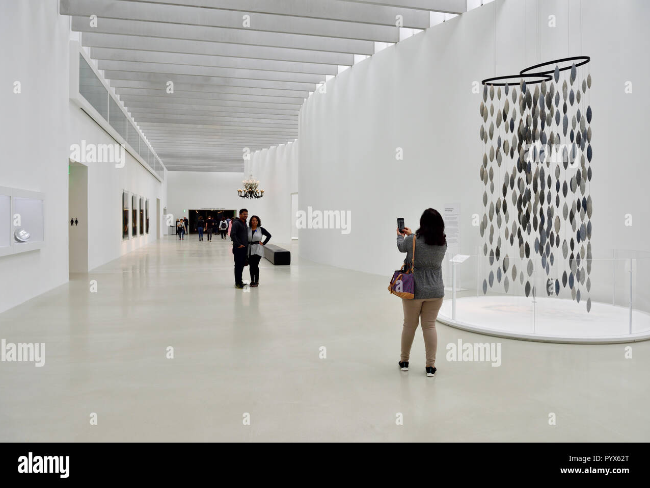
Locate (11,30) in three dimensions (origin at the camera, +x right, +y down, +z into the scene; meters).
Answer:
(-5.16, -3.51, 8.11)

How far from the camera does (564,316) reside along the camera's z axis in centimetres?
688

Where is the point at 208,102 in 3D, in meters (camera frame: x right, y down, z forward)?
(-4.80, -5.82, 20.31)

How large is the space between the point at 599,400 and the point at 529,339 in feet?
6.82

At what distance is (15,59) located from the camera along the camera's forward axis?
8234 mm

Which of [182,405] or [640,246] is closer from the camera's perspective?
[182,405]

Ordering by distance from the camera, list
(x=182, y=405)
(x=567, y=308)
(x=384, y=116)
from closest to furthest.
1. (x=182, y=405)
2. (x=567, y=308)
3. (x=384, y=116)

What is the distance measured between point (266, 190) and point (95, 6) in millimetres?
21361

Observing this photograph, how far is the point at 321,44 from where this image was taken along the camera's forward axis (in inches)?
535

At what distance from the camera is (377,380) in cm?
463

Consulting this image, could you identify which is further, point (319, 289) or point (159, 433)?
point (319, 289)

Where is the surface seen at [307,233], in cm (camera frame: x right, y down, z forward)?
(-64, -38, 1853)

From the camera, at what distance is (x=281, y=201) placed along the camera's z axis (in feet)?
99.4

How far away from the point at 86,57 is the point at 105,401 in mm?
11943

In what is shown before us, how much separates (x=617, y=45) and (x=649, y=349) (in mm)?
5399

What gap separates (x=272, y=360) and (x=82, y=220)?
34.6ft

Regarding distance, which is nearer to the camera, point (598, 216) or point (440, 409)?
point (440, 409)

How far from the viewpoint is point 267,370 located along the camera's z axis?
489 cm

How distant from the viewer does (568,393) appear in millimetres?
4241

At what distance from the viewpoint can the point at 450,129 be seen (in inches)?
434

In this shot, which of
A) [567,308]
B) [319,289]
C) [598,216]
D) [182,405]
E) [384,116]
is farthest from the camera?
[384,116]

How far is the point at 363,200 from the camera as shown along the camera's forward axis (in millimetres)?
13972

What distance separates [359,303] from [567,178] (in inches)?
180
